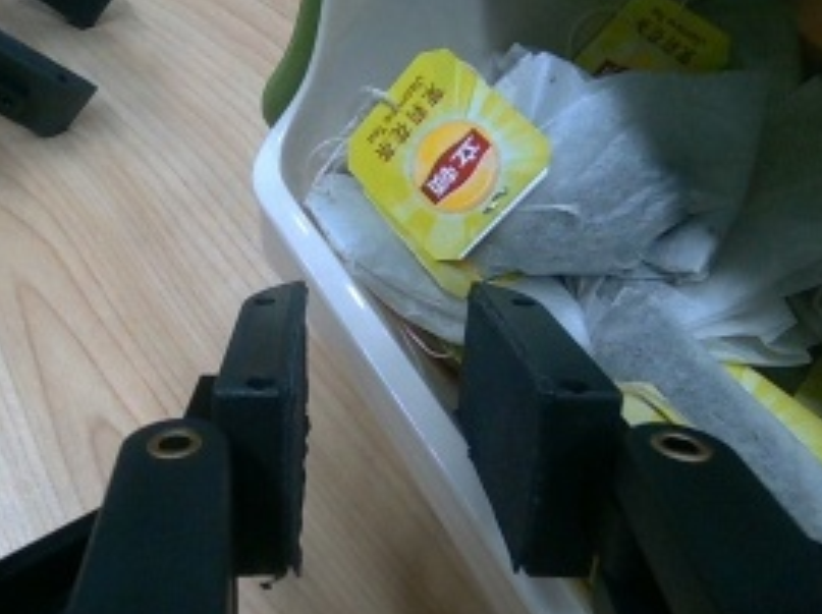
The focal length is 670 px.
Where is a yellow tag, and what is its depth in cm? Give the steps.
Position in the image: (447, 157)
Opposite edges: (385, 215), (499, 96)
Apparent span = √((499 − 385)² + (215 − 96)²) = 165 px
Physical span ≈ 2.9 cm
Distance from the camera = focal length × physical span / apparent span = 670 × 2.9 / 165 = 11.8 cm
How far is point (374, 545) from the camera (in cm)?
15.1
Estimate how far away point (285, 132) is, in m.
0.128
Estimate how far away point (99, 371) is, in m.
0.172
